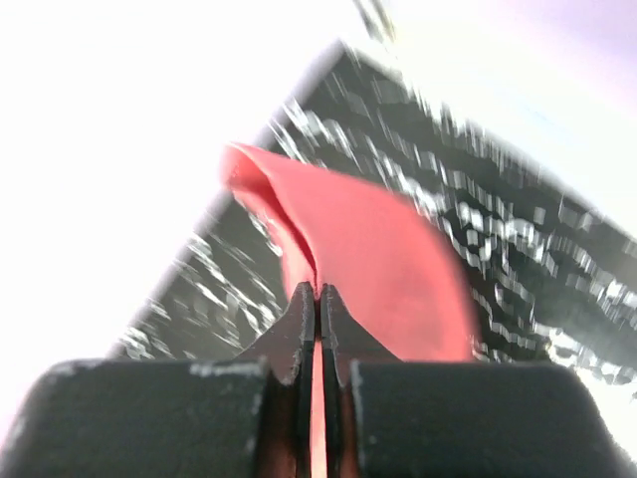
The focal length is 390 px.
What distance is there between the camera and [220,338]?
576 mm

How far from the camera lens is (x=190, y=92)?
1.489ft

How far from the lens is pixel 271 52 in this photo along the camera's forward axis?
19.31 inches

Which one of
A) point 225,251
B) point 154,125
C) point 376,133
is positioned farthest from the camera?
point 225,251

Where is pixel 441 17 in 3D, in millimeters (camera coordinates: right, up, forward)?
(143, 272, 464)

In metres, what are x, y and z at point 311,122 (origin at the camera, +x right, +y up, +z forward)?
(-0.016, 0.167, 0.541)

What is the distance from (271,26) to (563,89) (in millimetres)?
333

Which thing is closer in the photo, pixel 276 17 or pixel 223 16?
pixel 223 16

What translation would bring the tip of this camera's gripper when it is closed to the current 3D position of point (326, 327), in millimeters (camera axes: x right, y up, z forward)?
(3, -2, -47)

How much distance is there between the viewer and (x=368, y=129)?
1.635ft

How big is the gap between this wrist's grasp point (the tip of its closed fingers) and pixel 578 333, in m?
0.338

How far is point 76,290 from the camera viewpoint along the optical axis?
0.540 metres

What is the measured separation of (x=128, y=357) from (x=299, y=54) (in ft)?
1.843

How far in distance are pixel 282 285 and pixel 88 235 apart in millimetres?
257

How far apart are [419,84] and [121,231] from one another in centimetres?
43.1

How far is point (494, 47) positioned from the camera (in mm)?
431

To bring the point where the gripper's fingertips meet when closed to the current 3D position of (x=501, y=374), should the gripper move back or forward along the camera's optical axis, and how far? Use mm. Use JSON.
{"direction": "back", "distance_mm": 116}

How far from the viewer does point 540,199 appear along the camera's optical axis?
0.397 m

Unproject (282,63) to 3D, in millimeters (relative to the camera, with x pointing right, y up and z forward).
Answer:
(-53, 238, 514)

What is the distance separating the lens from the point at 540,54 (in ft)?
1.334

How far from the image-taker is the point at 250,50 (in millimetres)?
468

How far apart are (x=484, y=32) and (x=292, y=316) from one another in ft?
1.512

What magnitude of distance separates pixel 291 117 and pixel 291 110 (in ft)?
0.035

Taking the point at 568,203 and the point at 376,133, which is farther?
the point at 376,133

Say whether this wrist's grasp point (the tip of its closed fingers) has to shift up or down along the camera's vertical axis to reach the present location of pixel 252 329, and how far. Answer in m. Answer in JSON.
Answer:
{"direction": "down", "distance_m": 0.102}

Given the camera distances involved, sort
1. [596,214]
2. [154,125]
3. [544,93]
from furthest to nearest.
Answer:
[154,125] → [544,93] → [596,214]

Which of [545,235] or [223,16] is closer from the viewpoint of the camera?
[545,235]
